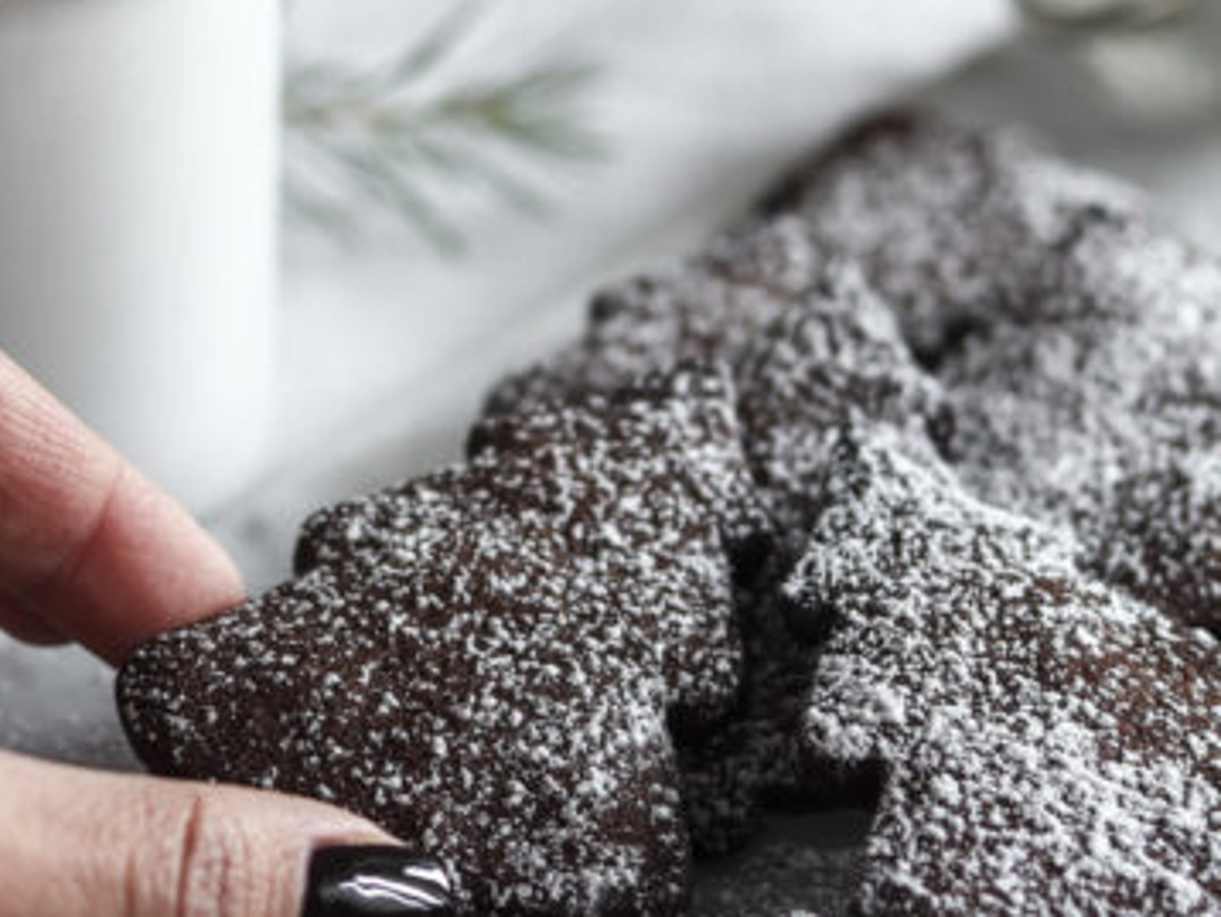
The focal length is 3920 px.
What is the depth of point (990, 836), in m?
0.376
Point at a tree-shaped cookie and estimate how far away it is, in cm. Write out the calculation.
Pixel: (492, 659)
Endpoints: (158, 768), (724, 550)
Size in the image = √((724 − 158)² + (768 − 550)²) = 607 px
Real size ≈ 6.1 cm
Distance = focal length × real size / size in the image = 3920 × 6.1 / 607 = 39.4 cm
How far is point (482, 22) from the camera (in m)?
0.594
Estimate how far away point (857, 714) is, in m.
0.387
